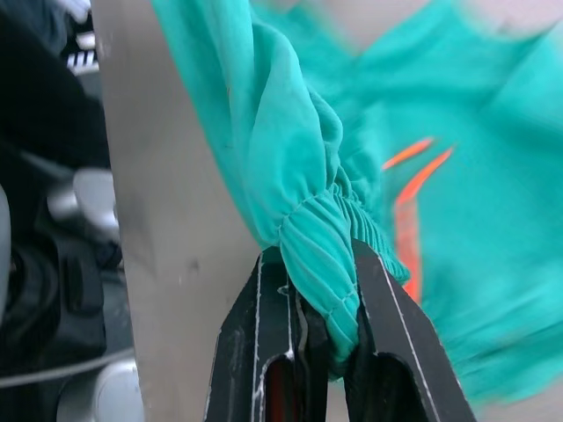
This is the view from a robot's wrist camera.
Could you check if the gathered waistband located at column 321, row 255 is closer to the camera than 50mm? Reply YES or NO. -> NO
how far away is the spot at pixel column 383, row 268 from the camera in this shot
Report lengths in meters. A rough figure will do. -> approx. 0.07m
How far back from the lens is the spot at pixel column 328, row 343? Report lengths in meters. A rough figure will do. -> approx. 0.06m
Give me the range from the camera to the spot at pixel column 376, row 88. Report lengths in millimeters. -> approx. 209mm
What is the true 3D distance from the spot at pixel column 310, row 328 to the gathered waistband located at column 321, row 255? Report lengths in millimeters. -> approx. 14mm
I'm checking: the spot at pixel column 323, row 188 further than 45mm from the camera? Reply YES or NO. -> YES
